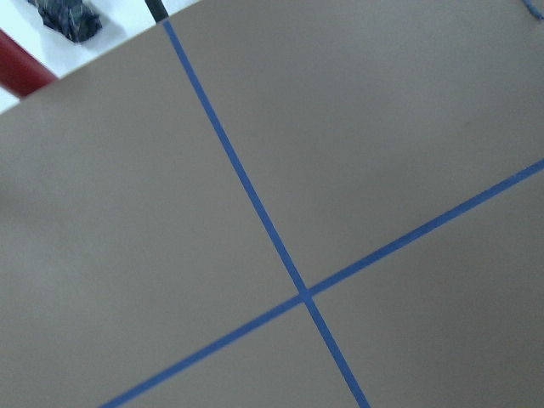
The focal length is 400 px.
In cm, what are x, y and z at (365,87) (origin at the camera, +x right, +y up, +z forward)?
(11.2, 14.3, 47.3)

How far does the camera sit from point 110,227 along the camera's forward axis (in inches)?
18.65

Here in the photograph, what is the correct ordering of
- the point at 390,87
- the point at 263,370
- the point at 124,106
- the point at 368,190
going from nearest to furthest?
1. the point at 263,370
2. the point at 368,190
3. the point at 390,87
4. the point at 124,106

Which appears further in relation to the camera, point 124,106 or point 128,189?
point 124,106

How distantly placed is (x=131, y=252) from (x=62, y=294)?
0.309 feet

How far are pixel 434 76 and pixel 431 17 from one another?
84 mm

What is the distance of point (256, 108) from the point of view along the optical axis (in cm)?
48.7

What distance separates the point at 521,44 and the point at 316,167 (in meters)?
0.28

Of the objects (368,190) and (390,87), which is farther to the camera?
(390,87)

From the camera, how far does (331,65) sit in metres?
0.49

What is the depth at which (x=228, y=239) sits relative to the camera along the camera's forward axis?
17.65 inches

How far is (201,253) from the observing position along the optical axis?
1.475ft

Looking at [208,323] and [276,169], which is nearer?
[208,323]

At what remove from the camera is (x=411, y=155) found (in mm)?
443

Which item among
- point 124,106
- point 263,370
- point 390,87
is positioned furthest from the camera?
point 124,106

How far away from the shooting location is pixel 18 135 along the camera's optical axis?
1.730ft

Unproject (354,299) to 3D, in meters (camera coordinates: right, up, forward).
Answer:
(0.088, -0.099, 0.420)

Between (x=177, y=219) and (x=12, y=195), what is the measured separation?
8.94 inches

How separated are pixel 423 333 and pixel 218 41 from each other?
1.413ft

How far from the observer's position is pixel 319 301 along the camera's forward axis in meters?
0.42

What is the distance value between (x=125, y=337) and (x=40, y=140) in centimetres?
28.5

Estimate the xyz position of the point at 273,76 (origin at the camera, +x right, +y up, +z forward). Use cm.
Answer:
(0.1, 16.3, 49.5)

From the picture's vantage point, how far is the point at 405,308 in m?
0.41
